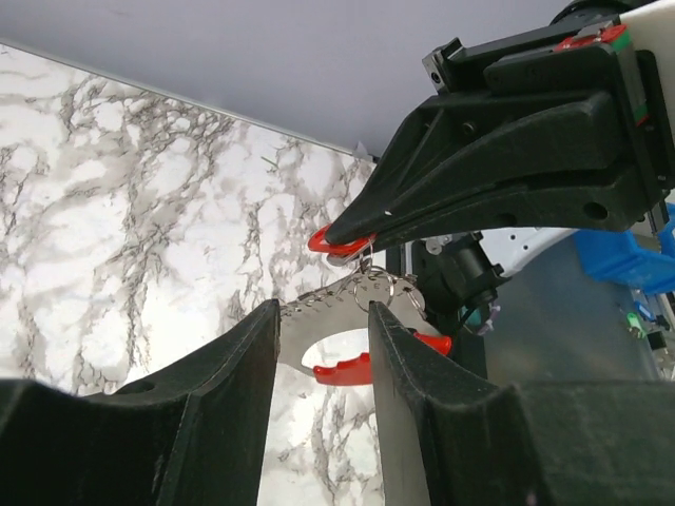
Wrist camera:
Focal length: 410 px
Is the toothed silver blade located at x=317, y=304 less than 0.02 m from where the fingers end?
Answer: nope
